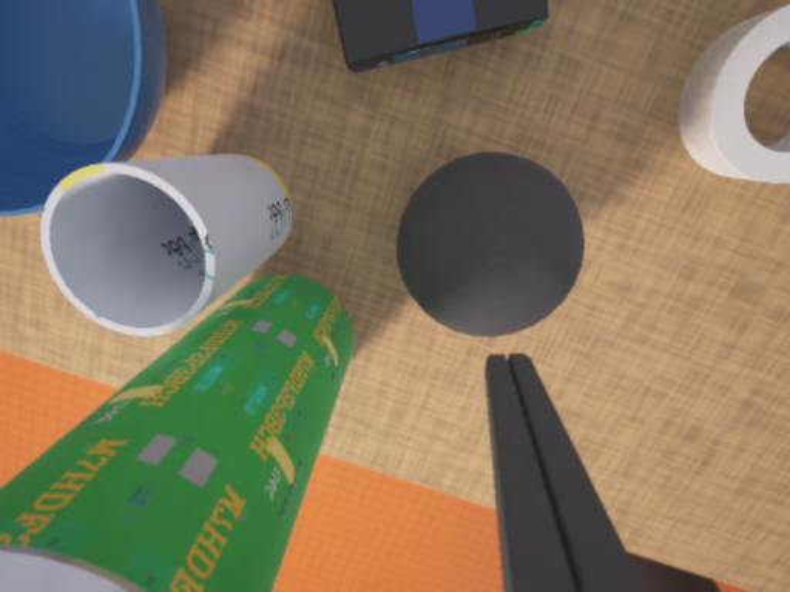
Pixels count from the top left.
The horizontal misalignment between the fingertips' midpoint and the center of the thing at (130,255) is 9.1 cm.
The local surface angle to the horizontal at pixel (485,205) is 36 deg.
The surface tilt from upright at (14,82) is 90 deg.
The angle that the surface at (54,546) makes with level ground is 88 deg.
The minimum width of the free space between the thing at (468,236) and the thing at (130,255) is 4.1 cm.
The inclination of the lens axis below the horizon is 70 deg.
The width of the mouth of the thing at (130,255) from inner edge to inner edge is 3.8 cm.
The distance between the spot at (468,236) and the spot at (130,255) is 9.9 cm.
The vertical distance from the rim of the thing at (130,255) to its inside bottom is 6.4 cm.
